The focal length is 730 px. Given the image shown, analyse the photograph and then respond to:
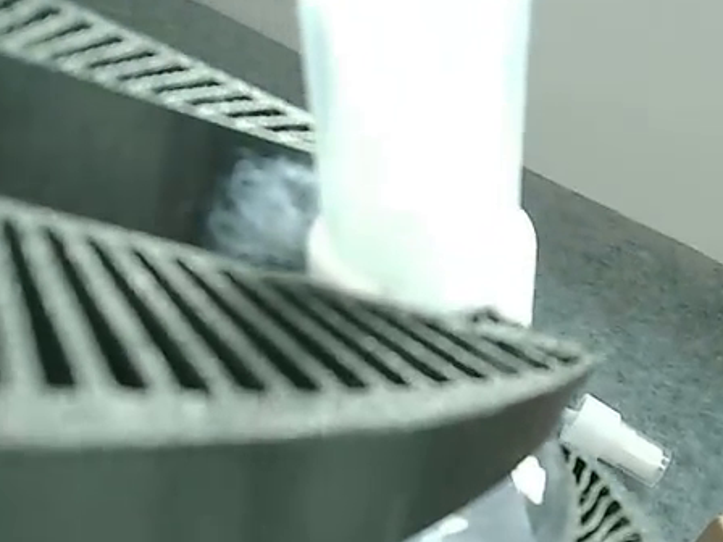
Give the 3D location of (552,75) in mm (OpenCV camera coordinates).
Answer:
(119, -122, 455)

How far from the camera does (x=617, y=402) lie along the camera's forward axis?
0.356 meters

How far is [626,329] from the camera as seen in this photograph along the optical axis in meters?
0.410

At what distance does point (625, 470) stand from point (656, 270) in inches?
7.32

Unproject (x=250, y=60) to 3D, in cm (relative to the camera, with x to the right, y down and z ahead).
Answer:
(-8.5, -16.2, 58.2)

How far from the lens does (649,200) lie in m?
0.450

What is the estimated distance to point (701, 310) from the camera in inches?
17.37

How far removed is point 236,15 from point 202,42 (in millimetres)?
43

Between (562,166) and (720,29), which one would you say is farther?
(562,166)

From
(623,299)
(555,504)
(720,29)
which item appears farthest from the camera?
(623,299)

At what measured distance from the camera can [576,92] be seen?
1.477ft

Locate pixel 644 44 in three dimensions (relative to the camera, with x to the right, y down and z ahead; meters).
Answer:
(0.163, -0.130, 0.418)

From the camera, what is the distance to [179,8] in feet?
1.984

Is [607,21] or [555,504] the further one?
[607,21]

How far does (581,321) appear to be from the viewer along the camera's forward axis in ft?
1.341

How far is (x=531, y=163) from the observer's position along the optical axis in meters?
0.486

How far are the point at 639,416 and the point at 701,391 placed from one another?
51 millimetres

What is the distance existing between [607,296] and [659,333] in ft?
0.125

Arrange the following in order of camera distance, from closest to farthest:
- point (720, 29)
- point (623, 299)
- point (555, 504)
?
1. point (555, 504)
2. point (720, 29)
3. point (623, 299)

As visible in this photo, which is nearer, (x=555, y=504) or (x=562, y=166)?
(x=555, y=504)

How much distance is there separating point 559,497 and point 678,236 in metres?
0.390

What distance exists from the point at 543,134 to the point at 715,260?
0.134m

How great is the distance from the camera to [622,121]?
441 millimetres
